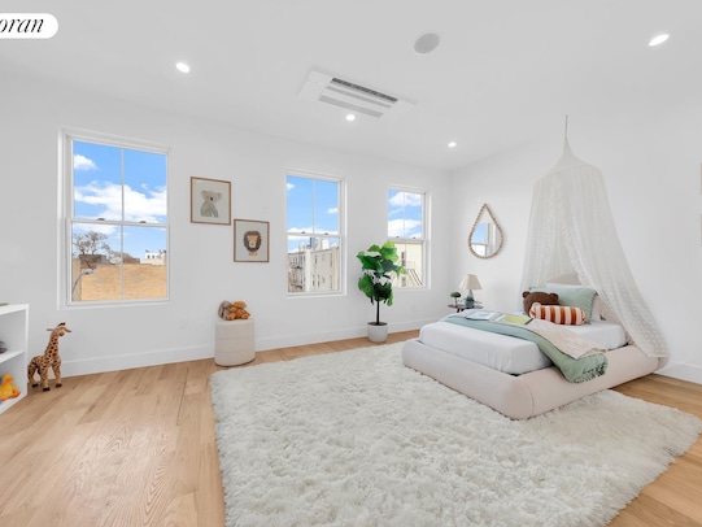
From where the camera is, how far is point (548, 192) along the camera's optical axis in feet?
11.5

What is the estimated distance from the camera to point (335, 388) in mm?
2362

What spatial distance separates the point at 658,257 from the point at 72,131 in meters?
6.01

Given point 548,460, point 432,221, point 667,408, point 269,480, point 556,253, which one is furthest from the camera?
point 432,221

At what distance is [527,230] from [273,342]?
3.71 meters

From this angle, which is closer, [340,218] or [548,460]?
[548,460]

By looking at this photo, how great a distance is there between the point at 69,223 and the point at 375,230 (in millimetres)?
3678

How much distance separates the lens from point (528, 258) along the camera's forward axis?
12.0 ft

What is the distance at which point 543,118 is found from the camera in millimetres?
3413

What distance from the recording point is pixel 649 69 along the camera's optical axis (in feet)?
8.48

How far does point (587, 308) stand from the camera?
9.95ft

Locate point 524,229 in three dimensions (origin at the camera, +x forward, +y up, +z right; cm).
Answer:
(419, 48, 244)

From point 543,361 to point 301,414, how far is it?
1822 millimetres

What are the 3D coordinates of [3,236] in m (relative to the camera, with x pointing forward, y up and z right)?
(2.32, 0.24, -3.16)

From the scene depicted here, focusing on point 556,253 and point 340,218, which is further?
point 340,218

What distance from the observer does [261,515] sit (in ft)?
3.67

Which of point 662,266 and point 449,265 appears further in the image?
point 449,265

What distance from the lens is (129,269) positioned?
2.91 m

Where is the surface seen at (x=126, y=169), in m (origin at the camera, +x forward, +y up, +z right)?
(2.92, 1.03, -2.48)

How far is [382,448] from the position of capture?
1596 millimetres

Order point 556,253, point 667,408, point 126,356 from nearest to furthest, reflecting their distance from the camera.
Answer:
point 667,408 < point 126,356 < point 556,253

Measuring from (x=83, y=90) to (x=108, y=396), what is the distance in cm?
292

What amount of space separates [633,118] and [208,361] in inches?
209
